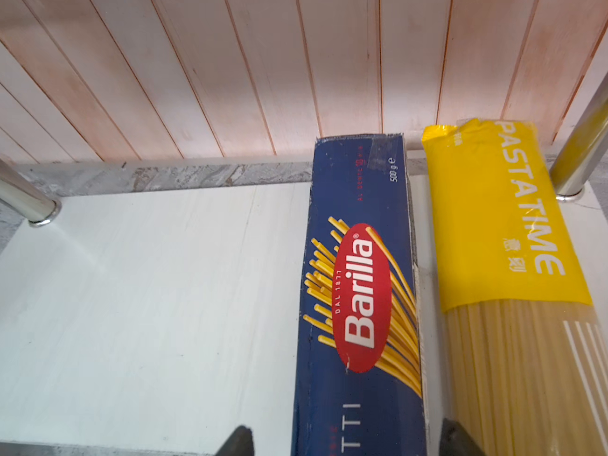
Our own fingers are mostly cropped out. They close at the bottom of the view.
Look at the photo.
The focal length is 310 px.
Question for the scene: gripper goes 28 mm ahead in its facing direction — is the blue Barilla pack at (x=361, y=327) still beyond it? Yes
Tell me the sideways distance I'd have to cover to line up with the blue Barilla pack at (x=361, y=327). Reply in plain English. That's 7 mm to the right.
